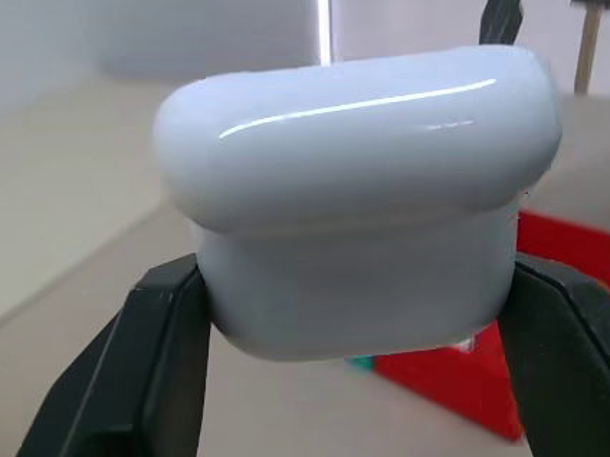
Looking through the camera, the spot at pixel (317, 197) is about seven centimetres away.
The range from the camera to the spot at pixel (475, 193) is seven centimetres.
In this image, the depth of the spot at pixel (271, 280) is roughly eight centimetres.
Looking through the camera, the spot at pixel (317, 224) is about eight centimetres away.
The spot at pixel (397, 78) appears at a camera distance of seven centimetres.
